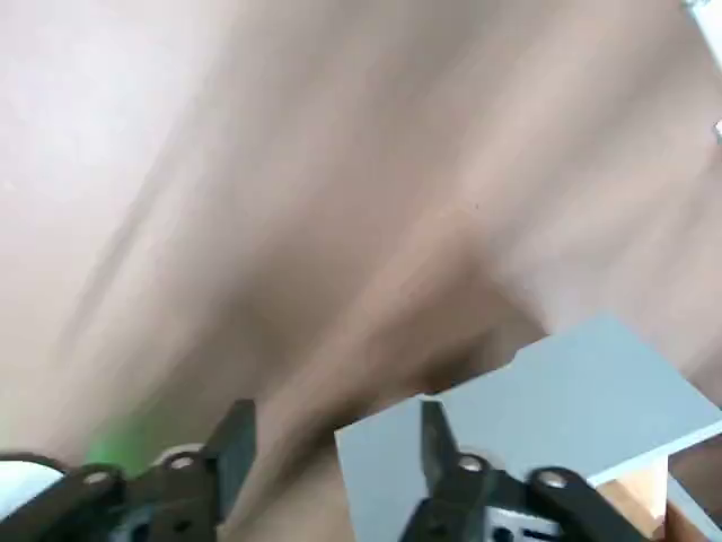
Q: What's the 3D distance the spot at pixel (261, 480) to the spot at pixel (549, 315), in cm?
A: 54.2
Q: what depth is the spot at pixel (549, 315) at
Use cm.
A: 68.1
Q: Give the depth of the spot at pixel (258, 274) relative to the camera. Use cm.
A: 54.5
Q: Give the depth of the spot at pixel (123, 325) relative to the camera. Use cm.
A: 54.0
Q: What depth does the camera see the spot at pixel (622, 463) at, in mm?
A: 343
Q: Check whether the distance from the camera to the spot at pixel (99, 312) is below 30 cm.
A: No
